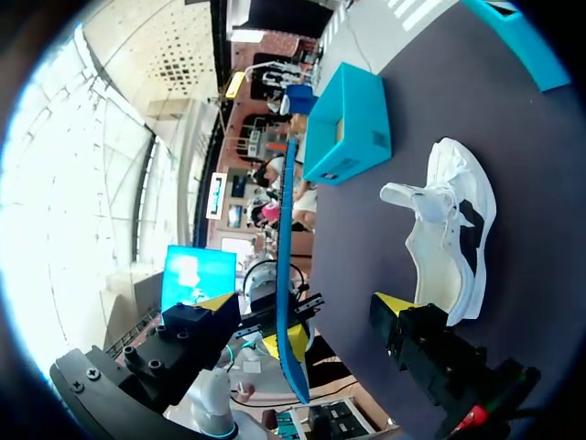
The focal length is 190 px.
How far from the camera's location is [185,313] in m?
0.067

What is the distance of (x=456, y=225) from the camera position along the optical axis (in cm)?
17.9

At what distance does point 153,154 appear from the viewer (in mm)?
4318

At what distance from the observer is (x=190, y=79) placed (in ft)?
13.148

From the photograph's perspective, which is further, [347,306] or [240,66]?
[240,66]

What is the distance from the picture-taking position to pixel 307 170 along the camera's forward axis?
0.747 m

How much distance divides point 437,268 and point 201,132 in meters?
7.350

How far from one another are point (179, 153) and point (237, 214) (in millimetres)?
2816

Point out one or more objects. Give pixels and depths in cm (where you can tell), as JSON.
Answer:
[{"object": "shoe", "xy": [449, 230], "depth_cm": 17.7}, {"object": "thin insole", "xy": [286, 230]}]

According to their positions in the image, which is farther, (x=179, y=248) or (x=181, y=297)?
(x=179, y=248)

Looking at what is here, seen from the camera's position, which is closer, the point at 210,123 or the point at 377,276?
the point at 377,276

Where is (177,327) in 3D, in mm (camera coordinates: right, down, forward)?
(-54, 43, 60)

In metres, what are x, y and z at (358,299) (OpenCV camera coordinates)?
(0.155, 0.217, 0.525)

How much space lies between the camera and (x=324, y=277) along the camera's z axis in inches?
31.41

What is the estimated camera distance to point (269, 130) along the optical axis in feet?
16.426

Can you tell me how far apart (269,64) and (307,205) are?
433.5 cm

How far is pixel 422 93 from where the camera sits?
0.300m

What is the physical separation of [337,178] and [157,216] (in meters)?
6.061
